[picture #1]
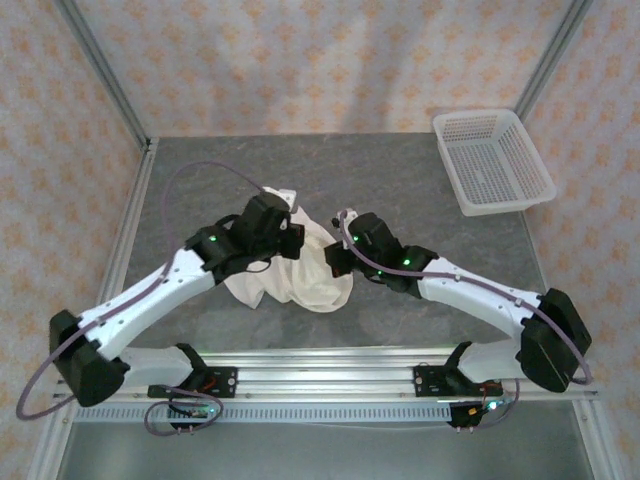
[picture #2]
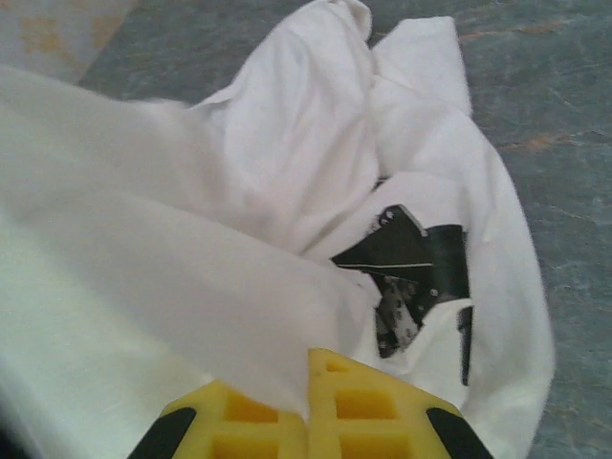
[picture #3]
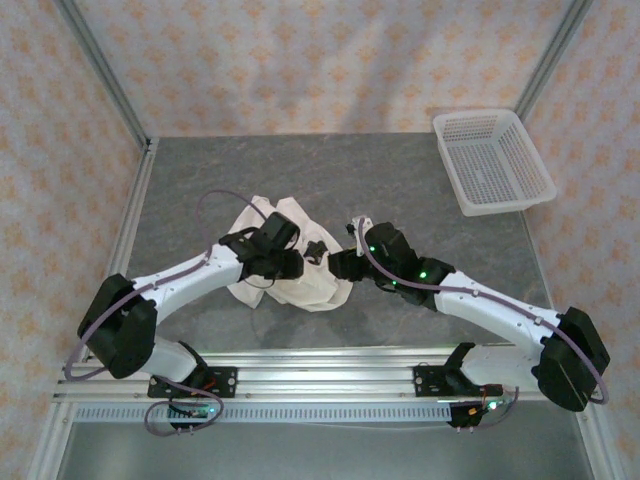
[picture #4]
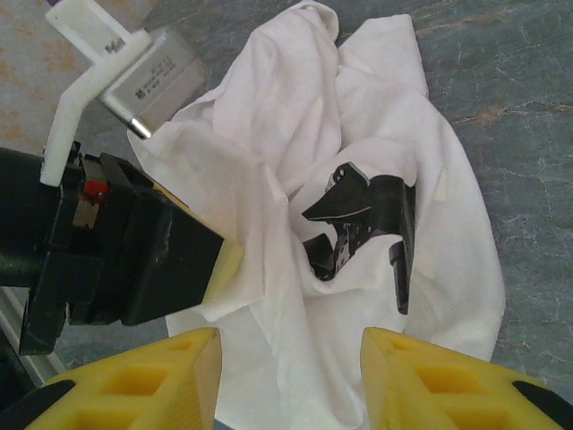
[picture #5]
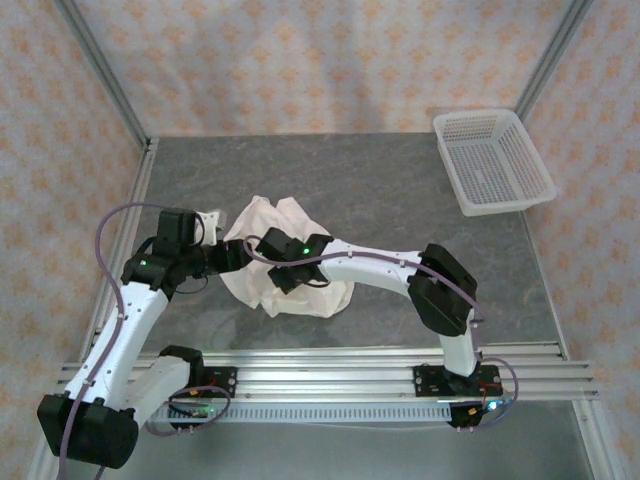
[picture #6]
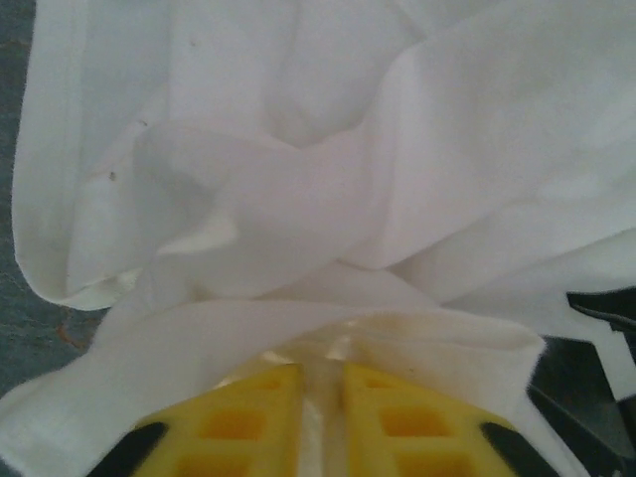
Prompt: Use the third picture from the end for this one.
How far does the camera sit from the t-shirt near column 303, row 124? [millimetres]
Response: 236 millimeters

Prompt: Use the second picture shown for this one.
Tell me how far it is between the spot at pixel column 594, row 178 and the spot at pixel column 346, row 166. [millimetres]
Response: 153 millimeters

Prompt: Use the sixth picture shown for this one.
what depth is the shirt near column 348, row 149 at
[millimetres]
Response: 101 millimeters

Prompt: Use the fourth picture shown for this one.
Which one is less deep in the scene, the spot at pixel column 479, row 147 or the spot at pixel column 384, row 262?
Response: the spot at pixel column 384, row 262

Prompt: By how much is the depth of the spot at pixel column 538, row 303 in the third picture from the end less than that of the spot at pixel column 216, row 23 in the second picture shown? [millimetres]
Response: 227 millimeters

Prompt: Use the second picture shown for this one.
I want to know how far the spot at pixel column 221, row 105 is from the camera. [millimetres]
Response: 356 millimeters

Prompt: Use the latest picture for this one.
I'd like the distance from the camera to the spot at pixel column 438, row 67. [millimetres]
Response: 99 millimeters

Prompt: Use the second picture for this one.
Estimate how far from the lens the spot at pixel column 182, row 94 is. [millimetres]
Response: 406 millimeters

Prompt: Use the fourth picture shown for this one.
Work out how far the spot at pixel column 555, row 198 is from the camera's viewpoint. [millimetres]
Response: 221 millimeters

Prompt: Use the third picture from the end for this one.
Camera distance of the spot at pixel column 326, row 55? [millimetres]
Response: 275 millimeters

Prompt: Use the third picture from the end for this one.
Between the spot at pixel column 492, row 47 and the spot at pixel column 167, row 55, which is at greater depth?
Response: the spot at pixel column 492, row 47

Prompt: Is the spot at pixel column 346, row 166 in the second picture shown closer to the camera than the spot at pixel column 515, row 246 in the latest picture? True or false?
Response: false

